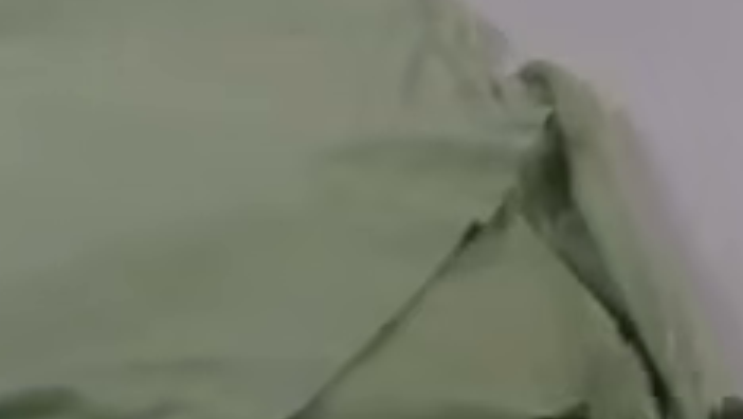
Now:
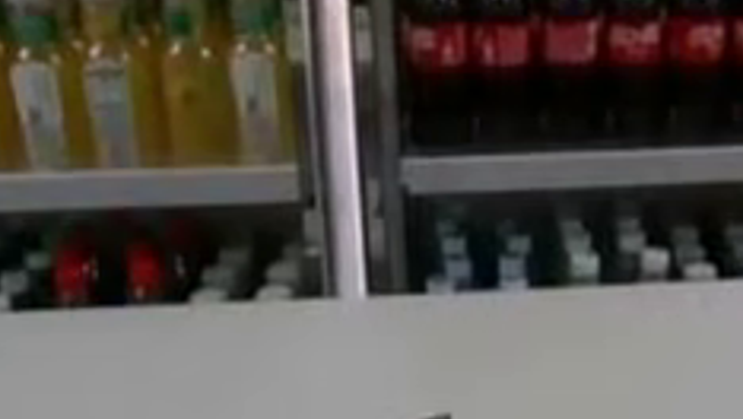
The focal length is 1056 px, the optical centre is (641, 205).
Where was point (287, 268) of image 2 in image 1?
out of view
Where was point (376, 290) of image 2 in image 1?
out of view
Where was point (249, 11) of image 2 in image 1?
out of view
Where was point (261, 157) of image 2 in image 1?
out of view
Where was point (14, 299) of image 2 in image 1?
out of view
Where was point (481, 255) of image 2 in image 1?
out of view
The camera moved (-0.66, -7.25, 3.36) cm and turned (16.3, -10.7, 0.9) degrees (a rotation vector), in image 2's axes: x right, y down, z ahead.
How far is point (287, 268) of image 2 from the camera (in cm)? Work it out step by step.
In image 1: out of view, so can't triangulate
Estimated depth ≈ 121.4 cm
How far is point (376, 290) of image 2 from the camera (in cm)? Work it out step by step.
In image 1: out of view, so can't triangulate
Estimated depth ≈ 109.2 cm
